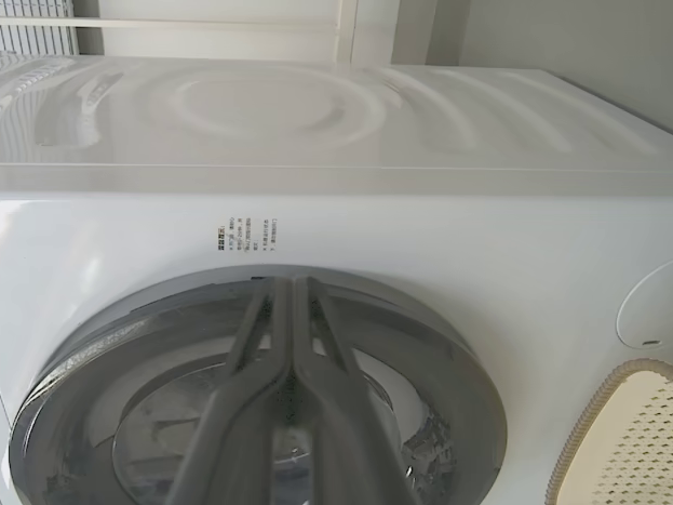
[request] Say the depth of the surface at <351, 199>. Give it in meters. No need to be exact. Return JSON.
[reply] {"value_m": 0.41}
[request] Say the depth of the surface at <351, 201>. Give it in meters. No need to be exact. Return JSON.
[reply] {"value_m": 0.41}
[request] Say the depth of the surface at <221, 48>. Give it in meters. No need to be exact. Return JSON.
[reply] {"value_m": 1.32}
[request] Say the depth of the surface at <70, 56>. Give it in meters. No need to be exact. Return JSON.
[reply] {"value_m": 0.71}
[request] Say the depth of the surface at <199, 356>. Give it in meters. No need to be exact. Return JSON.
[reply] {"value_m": 0.45}
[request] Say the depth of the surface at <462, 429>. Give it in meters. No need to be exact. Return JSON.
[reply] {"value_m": 0.52}
